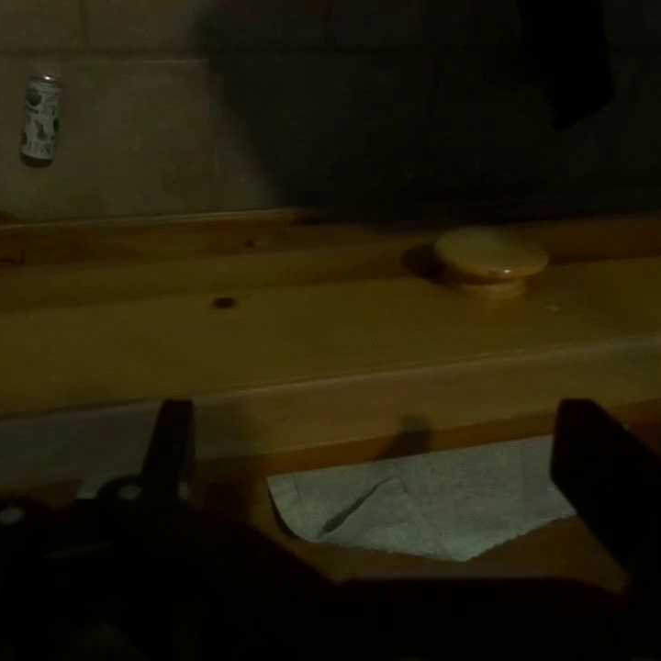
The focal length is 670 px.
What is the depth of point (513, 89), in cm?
93.2
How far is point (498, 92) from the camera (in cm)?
93.0
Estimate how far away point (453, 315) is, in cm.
26.7
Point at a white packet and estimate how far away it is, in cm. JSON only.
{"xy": [439, 500], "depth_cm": 43.3}
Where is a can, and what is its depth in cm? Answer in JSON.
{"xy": [39, 119], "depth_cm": 84.1}
